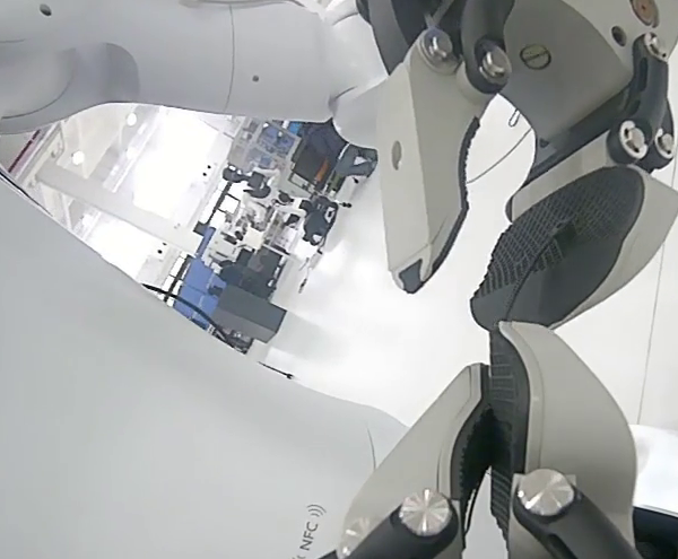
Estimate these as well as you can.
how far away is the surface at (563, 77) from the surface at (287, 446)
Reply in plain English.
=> Just about 28.1 cm.
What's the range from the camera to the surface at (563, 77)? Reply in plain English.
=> 14.5 cm, roughly.
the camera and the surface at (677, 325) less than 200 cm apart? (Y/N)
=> Y
